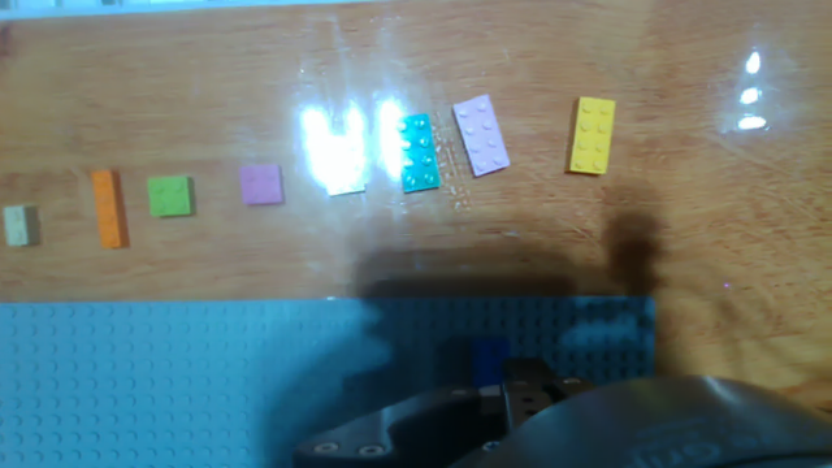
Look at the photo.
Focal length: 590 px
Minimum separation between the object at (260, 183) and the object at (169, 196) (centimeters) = 2.1
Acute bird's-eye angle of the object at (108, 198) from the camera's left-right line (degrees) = 85
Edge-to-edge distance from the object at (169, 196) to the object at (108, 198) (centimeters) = 1.3
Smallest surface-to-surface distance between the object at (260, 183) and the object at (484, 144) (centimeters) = 7.8
